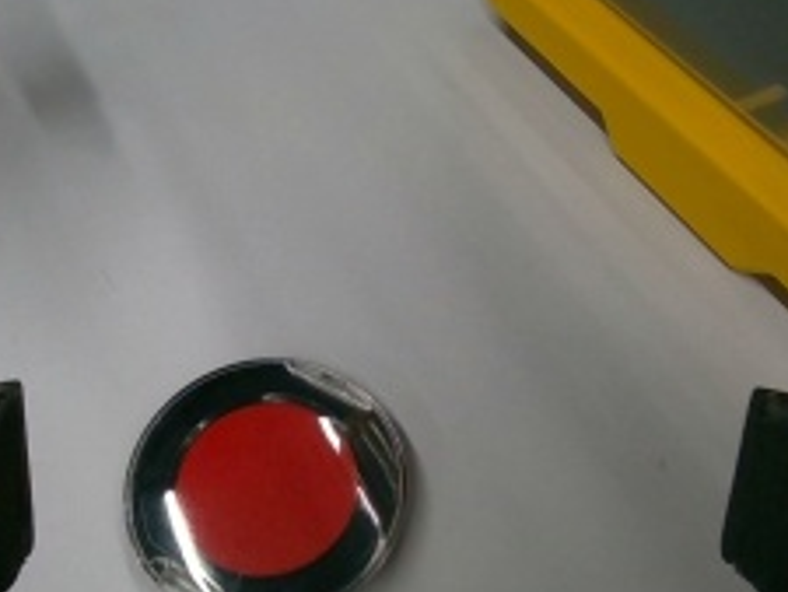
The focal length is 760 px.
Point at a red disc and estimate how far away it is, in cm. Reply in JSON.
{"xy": [267, 474], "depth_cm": 16.6}
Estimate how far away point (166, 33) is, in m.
0.27
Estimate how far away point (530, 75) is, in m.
0.24
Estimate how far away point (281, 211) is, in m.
0.22
